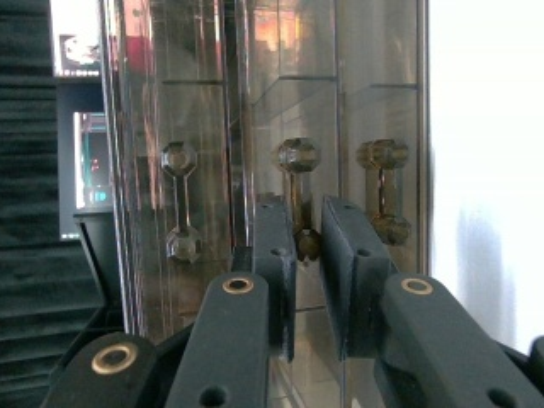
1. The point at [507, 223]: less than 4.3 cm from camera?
Nope.
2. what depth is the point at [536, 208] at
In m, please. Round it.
0.09
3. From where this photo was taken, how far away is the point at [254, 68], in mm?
91
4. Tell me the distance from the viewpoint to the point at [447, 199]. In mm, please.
126
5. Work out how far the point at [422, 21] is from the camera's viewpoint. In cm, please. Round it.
13
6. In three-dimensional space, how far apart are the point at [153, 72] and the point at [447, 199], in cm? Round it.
10
